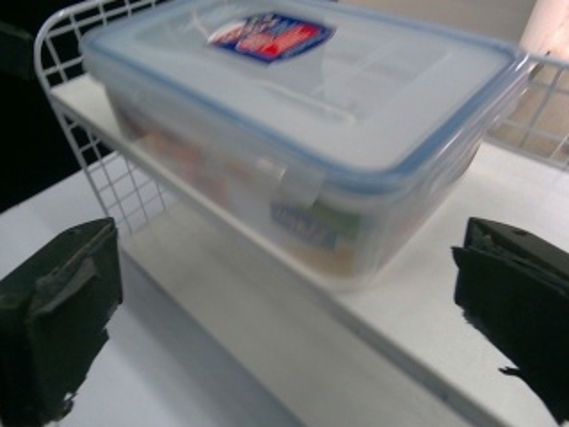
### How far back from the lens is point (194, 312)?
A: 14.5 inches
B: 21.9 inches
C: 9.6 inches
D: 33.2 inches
A

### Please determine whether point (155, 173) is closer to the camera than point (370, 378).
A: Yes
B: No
A

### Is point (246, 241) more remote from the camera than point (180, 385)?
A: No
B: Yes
A

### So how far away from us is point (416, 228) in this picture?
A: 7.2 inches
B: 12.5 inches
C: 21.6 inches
A

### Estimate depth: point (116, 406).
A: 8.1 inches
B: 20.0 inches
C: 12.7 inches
C

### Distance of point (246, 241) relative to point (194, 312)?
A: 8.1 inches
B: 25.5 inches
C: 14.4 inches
A

